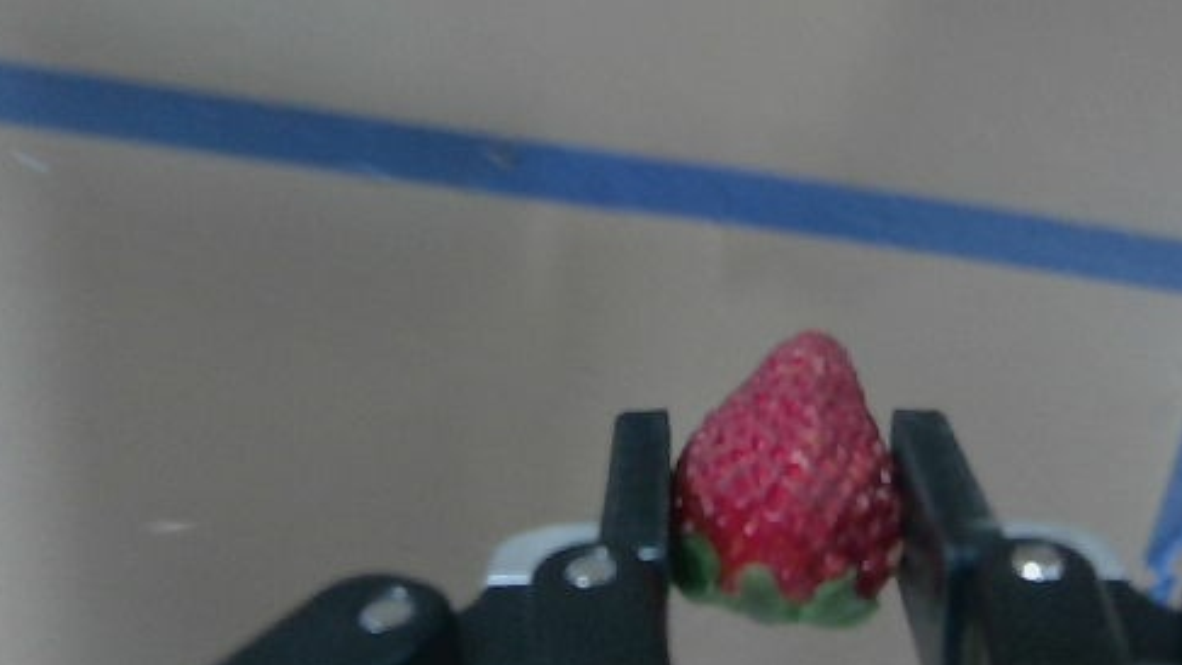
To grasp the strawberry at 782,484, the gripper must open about three centimetres.
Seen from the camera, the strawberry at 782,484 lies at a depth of thirteen centimetres.
